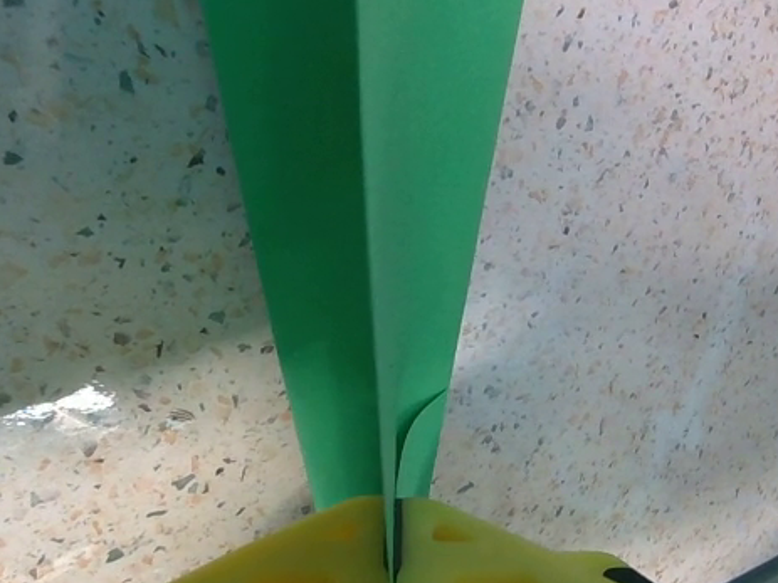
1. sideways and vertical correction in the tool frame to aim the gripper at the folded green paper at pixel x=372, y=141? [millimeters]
Shift 4 mm left and 45 mm up.
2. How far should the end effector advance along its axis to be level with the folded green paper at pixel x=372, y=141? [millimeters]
Around 42 mm to go.
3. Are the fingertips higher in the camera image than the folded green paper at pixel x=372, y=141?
No.
